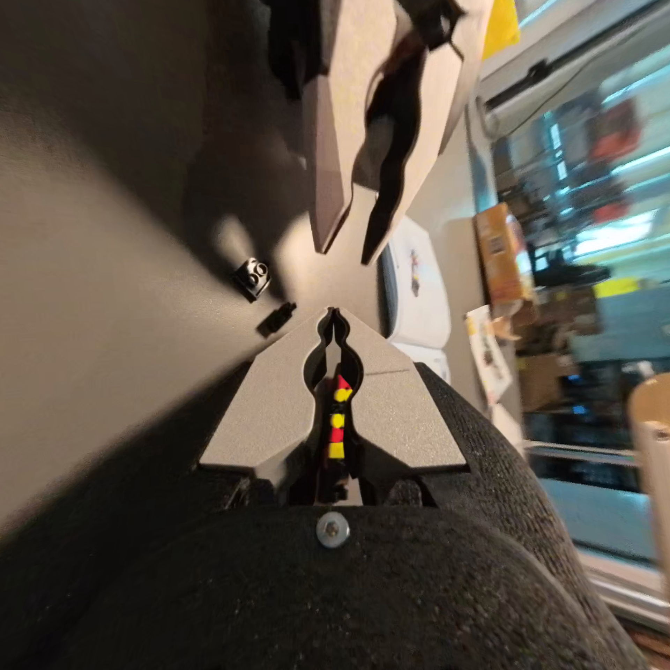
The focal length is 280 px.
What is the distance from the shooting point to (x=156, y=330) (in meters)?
0.11

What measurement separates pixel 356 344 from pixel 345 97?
9.5 centimetres

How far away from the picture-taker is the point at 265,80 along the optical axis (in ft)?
0.57

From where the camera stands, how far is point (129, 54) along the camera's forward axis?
0.389 feet

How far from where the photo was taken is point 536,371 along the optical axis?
7.975 ft

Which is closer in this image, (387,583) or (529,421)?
(387,583)

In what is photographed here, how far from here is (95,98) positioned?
107 mm

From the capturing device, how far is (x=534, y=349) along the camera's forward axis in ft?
8.20

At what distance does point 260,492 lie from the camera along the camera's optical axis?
0.06 meters

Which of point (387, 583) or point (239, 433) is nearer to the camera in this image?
point (387, 583)

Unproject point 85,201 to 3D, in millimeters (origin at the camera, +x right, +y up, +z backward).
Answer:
(-90, 48, -101)

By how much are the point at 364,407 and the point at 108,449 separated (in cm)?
8.9

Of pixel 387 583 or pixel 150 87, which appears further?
pixel 150 87

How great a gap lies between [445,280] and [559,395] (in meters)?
2.73

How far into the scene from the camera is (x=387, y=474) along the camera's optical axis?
0.222 feet

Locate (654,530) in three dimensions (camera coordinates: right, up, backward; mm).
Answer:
(350, -214, -307)

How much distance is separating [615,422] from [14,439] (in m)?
6.98

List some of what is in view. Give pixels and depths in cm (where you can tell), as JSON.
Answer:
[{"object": "strip", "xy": [339, 424]}, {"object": "orange box", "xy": [504, 253], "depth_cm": 44.4}, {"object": "black two-stud brick", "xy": [252, 279], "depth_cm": 14.3}]
